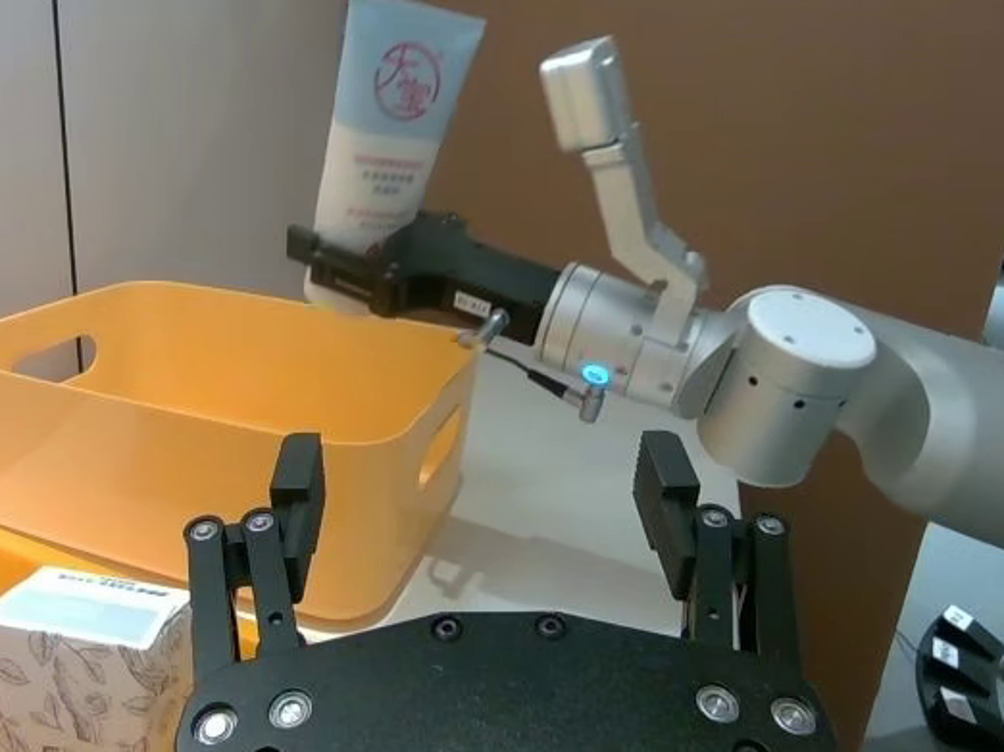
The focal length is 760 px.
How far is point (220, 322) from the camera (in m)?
0.599
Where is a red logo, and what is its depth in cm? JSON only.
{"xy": [408, 72], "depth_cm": 38.0}
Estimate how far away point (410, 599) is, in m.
0.429
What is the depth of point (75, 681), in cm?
24.6
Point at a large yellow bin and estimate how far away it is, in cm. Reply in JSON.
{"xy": [100, 460], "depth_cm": 40.9}
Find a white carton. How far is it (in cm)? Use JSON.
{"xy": [83, 652], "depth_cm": 24.4}
